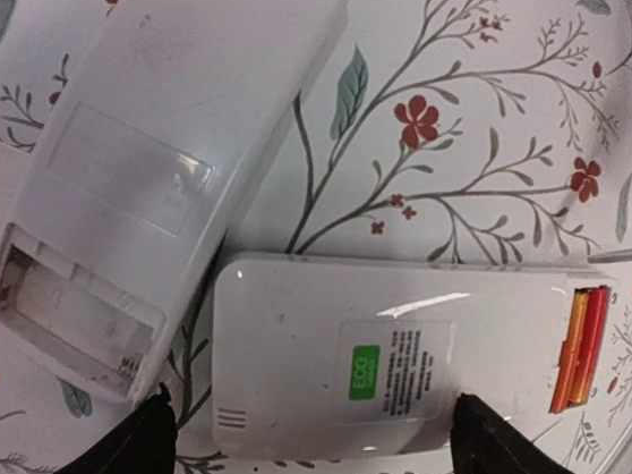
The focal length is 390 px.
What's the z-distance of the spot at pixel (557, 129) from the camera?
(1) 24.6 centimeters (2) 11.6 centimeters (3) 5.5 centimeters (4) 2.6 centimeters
2
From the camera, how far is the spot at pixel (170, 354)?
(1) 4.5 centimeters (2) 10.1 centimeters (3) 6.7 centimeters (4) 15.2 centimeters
2
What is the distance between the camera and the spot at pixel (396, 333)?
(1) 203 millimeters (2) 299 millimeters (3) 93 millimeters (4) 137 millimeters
3
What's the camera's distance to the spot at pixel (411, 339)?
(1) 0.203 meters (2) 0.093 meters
2
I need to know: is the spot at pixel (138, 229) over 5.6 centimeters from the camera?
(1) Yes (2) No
1
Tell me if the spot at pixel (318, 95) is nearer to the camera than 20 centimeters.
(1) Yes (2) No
1
